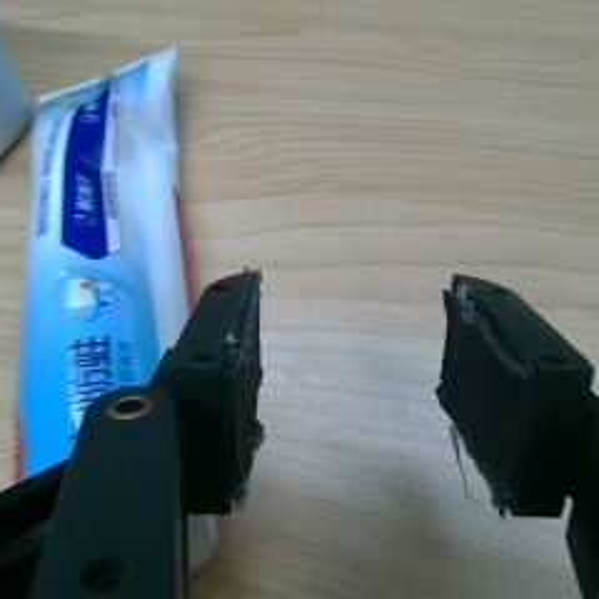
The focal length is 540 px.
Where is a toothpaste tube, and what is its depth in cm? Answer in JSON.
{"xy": [106, 305], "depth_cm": 12.1}
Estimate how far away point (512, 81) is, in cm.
21.2
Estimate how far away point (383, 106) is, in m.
0.206
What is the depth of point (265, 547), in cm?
12.1
